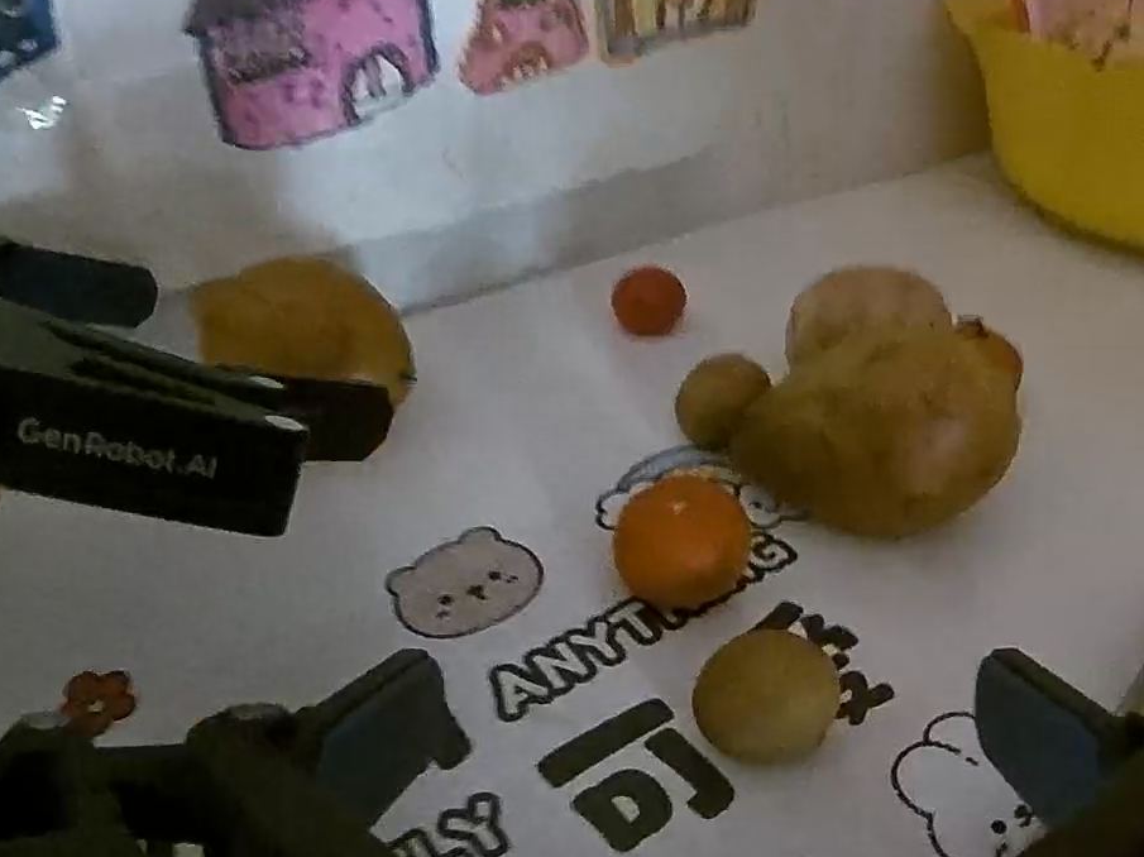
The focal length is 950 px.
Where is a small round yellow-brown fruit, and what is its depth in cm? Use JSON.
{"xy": [766, 697], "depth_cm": 18.0}
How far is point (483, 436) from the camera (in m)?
0.275
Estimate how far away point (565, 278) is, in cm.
35.5
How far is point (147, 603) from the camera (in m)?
0.211
